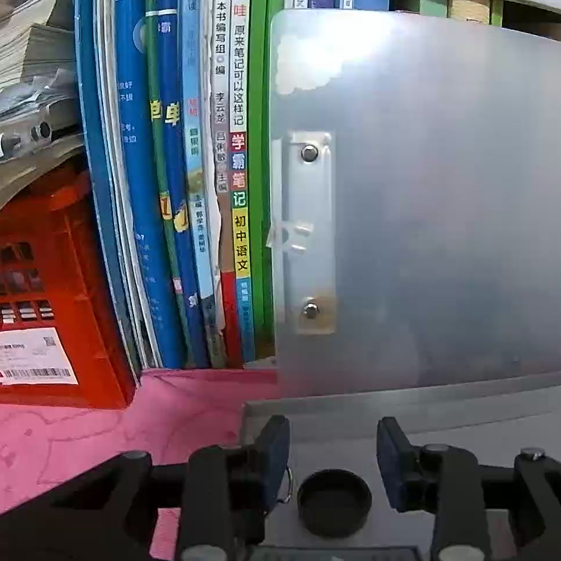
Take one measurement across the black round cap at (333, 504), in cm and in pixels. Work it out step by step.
Physical size ≈ 3.3 cm
Edge pixels: (297, 504), (371, 504)
Size in the image = 371 − 297 = 74 px
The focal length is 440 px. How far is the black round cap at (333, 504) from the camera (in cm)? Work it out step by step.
Distance from the camera = focal length × physical size ÷ size in the image = 440 × 3.3 ÷ 74 = 19.6 cm
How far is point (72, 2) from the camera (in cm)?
13.2
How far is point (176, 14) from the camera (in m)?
0.148
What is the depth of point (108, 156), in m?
0.179
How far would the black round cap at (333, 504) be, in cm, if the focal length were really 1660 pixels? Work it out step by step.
Distance from the camera = focal length × physical size ÷ size in the image = 1660 × 3.3 ÷ 74 = 74.0 cm
